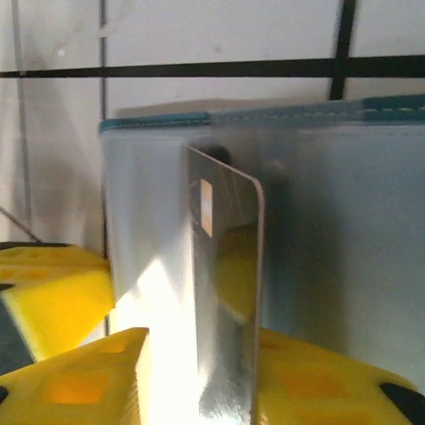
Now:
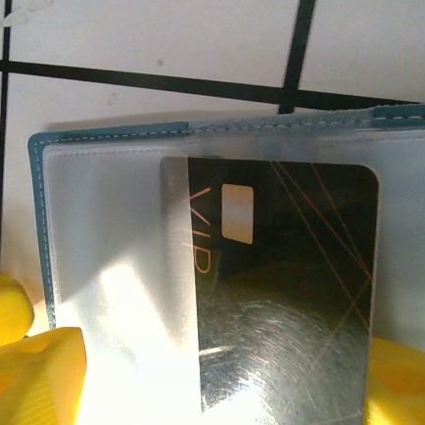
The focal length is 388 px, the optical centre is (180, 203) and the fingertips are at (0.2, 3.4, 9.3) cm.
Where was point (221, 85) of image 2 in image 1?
[273, 64]
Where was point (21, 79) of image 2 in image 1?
[114, 82]
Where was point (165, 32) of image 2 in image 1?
[219, 19]
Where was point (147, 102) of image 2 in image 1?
[206, 89]
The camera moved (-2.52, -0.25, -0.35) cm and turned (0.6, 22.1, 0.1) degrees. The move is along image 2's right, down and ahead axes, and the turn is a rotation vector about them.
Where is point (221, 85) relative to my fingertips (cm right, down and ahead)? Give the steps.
Match in image 1: (273, 64)
Lens distortion: small
With the camera's turn undone = (273, 64) rotated by (-0.6, -22.1, -0.1) degrees = (121, 71)
Shift in x = 121 - 221 = -100 px
Pixels from centre = 121 - 180 = -59 px
Depth = (focal length * move right - pixels from centre * move ahead) / shift = (388 * (-2.52) - (-59) * (-0.35)) / (-100) = (-977.76 - 20.65) / (-100) = -998.41 / (-100) = 10.0 cm
Right of the camera = (x - centre x) * depth / focal length = (221 - 180) * 10.0 / 388 = 1.1 cm
Down from the camera = (y - centre y) * depth / focal length = (85 - 203) * 10.0 / 388 = -3.0 cm
Offset = (right, down, depth) - fingertips = (1.1, -3.0, 10.0) - (0.2, 3.4, 9.3) = (0.9, -6.4, 0.7) cm
Would closing now pinch that exact spot? no
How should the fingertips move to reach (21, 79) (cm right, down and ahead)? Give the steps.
Match in image 1: (114, 82)
Lens distortion: small
With the camera's turn undone = (114, 82) rotated by (-0.6, -22.1, -0.1) degrees = (-60, 68)
Shift in x = -60 - 21 = -81 px
Pixels from centre = -60 - 180 = -240 px
Depth = (focal length * move right - pixels from centre * move ahead) / shift = (388 * (-2.52) - (-240) * (-0.35)) / (-81) = (-977.76 - 84) / (-81) = -1061.76 / (-81) = 13.1 cm
Right of the camera = (x - centre x) * depth / focal length = (21 - 180) * 13.1 / 388 = -5.4 cm
Down from the camera = (y - centre y) * depth / focal length = (79 - 203) * 13.1 / 388 = -4.2 cm
Offset = (right, down, depth) - fingertips = (-5.4, -4.2, 13.1) - (0.2, 3.4, 9.3) = (-5.6, -7.6, 3.8) cm
Would closing now pinch that exact spot? no
